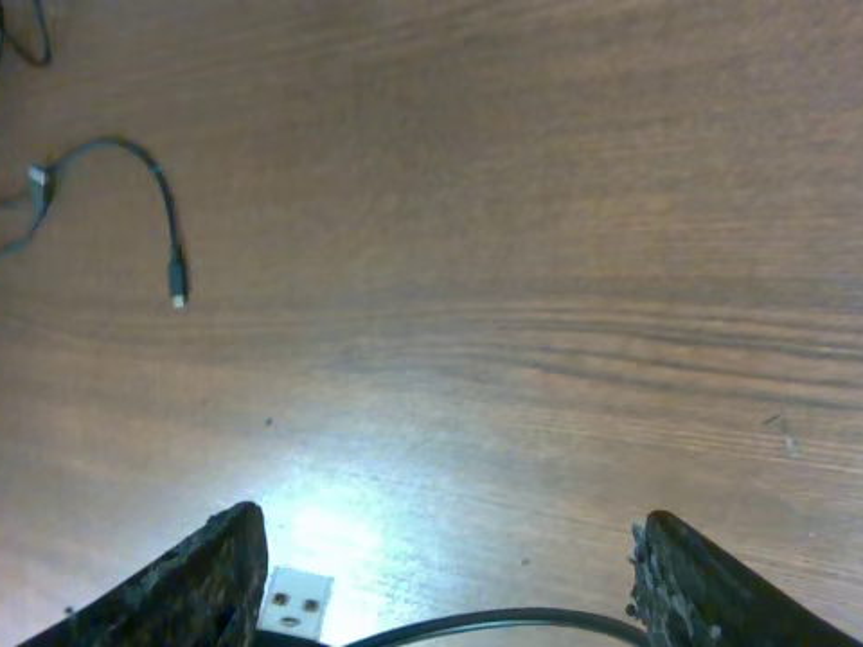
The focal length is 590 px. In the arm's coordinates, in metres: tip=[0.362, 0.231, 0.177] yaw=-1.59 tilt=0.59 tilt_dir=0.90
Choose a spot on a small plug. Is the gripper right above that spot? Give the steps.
Small plug: pixel (178, 268)
Where the gripper would land: (659, 373)
Error right in the image ≈ -0.312 m
Error up in the image ≈ 0.046 m
Image right, in the arm's axes = (cos(yaw), sin(yaw)) = (cos(-1.59), sin(-1.59)) = (-0.019, -1.000)
Image up, in the arm's axes = (-sin(yaw), cos(yaw)) = (1.000, -0.019)
Move = error right × image right + error up × image up = -0.312 × (-0.019, -1.000) + 0.046 × (1.000, -0.019) = (0.052, 0.311) m
Target = tip + move = (0.362, 0.231) + (0.052, 0.311) = (0.414, 0.542) m
Length of the move = √(0.052² + 0.311²) = 0.315 m
Lined up (within 0.02 m)? 0.315 ≥ 0.02, so no
